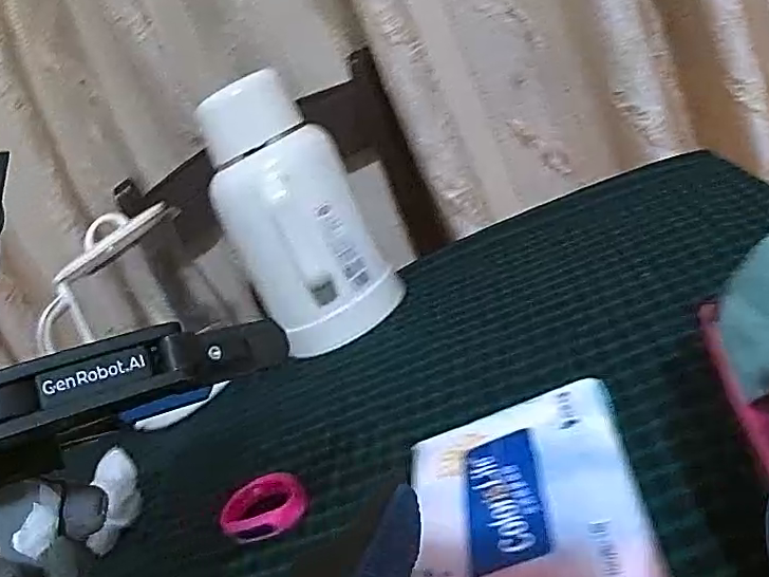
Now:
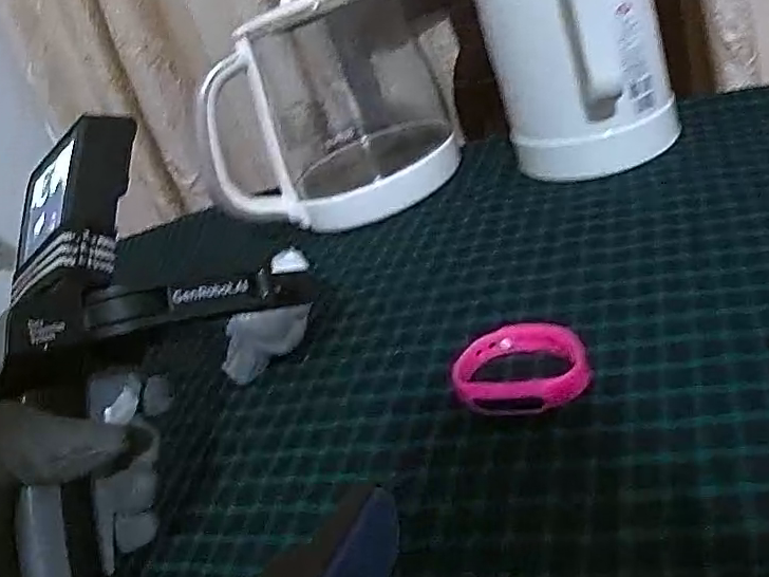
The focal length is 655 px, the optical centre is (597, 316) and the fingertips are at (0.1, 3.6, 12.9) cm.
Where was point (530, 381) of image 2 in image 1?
[268, 513]
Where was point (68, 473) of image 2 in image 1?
out of view
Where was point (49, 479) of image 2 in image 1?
out of view
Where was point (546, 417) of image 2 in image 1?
[279, 538]
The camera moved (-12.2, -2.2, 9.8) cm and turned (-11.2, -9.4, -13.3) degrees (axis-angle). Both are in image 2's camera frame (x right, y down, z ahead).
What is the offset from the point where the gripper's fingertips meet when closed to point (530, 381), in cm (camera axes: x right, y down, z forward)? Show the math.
Same point in image 1: (268, 513)
Lens distortion: too large to triangulate
Depth ≈ 27.3 cm
Right of the camera = (x - centre x) × depth / focal length = (530 - 597) × 27.3 / 655 = -2.8 cm
Down from the camera = (y - centre y) × depth / focal length = (381 - 316) × 27.3 / 655 = 2.7 cm
Offset = (right, down, depth) - fingertips = (-2.8, 2.7, 27.3) - (0.1, 3.6, 12.9) = (-2.9, -0.9, 14.4) cm
Between the fingers? no
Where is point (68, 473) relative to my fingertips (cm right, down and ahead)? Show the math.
Same point in image 1: out of view, so can't triangulate
Depth ≈ 18.8 cm
Right of the camera ≈ -20.7 cm
Down from the camera ≈ 6.2 cm
Offset = (right, down, depth) - fingertips = (-20.7, 6.2, 18.8) - (0.1, 3.6, 12.9) = (-20.8, 2.6, 5.9) cm
Between the fingers? no
